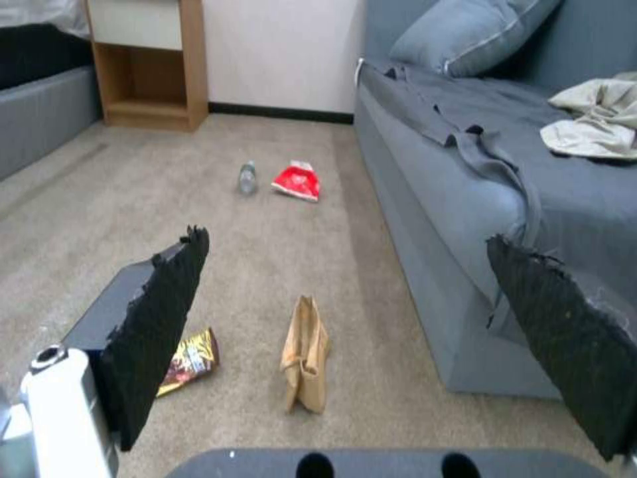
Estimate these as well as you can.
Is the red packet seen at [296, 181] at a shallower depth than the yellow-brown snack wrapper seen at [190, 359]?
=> No.
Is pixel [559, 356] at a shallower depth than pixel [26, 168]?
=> Yes.
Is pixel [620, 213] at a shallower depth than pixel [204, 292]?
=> Yes.
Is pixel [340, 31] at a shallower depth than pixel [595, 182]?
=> No.
